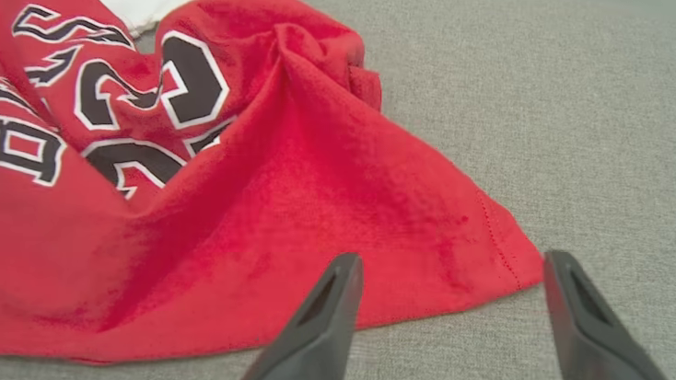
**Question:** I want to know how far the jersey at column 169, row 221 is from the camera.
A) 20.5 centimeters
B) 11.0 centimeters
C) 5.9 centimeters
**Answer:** A) 20.5 centimeters

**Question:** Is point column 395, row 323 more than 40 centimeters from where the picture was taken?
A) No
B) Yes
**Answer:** A) No

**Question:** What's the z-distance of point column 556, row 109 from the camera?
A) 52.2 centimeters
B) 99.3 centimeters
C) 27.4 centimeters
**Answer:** C) 27.4 centimeters

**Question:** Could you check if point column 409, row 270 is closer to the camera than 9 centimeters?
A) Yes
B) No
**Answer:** B) No

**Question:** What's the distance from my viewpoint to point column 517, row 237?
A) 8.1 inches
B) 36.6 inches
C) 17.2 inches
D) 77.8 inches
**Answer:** A) 8.1 inches

